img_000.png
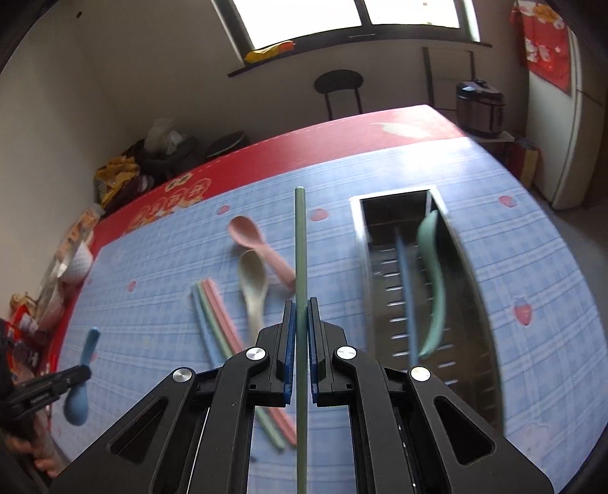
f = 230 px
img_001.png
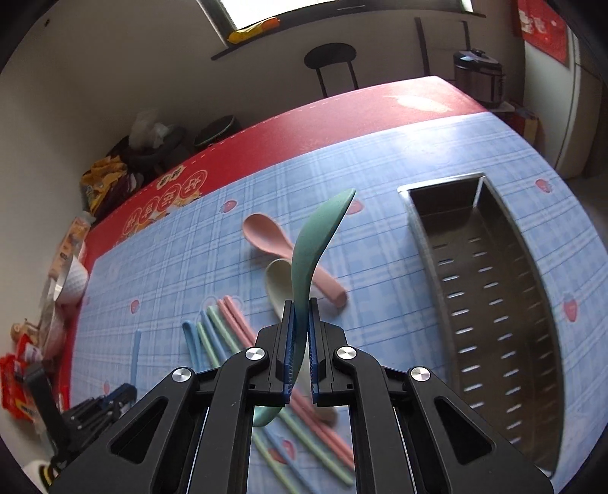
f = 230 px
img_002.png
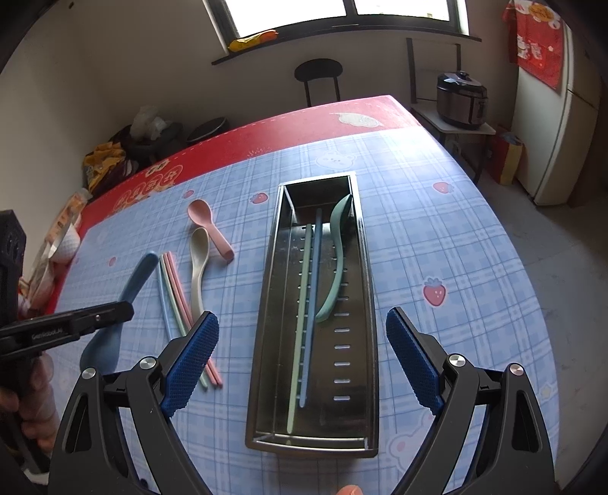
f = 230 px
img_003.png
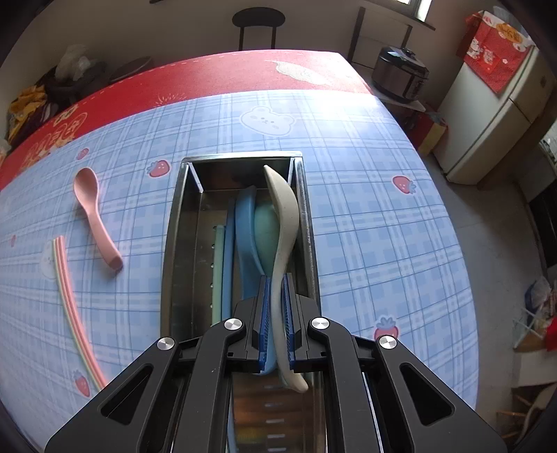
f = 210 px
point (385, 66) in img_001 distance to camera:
34.5 inches
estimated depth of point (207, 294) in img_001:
10.2 inches
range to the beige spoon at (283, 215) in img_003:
5.1 inches
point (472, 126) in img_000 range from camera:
30.8 inches
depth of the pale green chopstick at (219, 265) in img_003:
6.2 inches
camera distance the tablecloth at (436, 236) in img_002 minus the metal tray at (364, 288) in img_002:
2.0 inches
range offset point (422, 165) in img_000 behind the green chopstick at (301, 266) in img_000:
6.9 inches
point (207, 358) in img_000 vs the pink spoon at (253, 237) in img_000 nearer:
Point (207, 358) in img_000
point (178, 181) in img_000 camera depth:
23.3 inches
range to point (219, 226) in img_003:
6.7 inches
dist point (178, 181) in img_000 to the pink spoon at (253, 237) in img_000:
17.8 inches
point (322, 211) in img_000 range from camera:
12.2 inches
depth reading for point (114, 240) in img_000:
20.6 inches
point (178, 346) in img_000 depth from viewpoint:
9.5 inches
